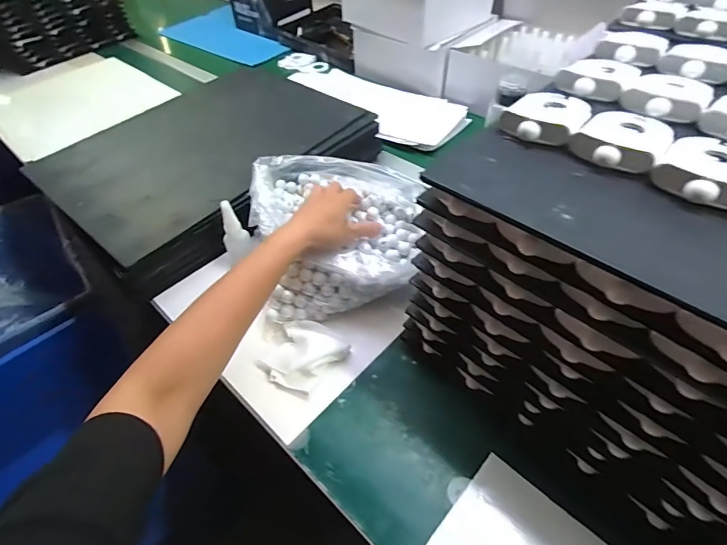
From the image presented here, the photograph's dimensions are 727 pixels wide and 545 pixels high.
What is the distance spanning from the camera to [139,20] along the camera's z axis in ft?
5.00

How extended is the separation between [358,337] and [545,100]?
31.5cm

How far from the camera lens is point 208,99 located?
0.85 meters

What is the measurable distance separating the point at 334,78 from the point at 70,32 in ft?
2.71

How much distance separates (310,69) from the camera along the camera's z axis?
1.02 metres

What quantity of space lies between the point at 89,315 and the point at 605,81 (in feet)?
3.27

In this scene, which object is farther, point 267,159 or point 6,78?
point 6,78

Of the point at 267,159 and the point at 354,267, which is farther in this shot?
the point at 267,159

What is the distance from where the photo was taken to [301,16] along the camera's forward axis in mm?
1174

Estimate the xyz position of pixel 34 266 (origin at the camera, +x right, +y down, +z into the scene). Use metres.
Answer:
(-1.039, -0.018, 1.204)

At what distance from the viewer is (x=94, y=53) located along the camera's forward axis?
3.763ft

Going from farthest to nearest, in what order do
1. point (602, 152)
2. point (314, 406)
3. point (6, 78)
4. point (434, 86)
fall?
point (6, 78) → point (434, 86) → point (314, 406) → point (602, 152)

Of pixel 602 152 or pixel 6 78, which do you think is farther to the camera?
pixel 6 78

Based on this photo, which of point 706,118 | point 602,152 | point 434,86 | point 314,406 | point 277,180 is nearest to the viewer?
point 602,152

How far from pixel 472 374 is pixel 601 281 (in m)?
0.20

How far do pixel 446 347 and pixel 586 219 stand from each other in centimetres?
22.9

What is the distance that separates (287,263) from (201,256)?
21.3 cm

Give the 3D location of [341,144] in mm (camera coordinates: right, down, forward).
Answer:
(-40, -221, 702)

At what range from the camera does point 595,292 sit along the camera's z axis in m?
0.27

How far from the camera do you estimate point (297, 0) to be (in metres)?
1.12

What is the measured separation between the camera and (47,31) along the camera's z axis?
1066 millimetres

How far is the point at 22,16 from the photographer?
3.319 feet

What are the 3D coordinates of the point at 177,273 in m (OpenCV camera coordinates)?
(-0.263, 0.003, 0.553)
